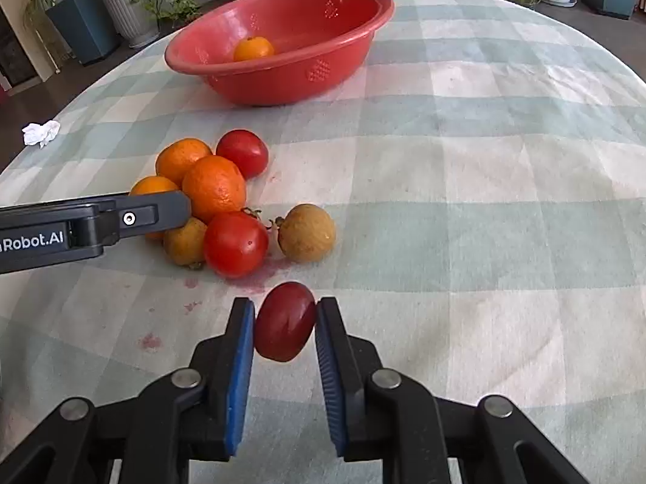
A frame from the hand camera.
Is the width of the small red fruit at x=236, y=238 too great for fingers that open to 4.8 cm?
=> No
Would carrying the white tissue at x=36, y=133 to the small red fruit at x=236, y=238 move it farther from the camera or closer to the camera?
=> closer
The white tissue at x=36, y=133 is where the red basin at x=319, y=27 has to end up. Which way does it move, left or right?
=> left
